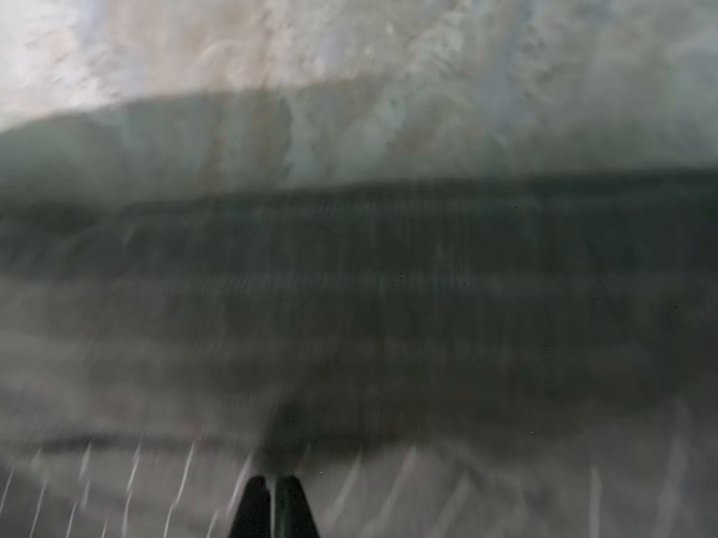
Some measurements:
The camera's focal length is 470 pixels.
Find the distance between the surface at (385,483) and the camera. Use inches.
4.5 inches.
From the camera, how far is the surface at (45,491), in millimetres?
131 millimetres.
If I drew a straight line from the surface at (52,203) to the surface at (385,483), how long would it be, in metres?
0.105 metres.
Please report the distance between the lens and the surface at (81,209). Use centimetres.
10.9 centimetres.
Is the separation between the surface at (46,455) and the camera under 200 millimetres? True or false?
True.
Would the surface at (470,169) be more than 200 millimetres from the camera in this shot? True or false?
False.
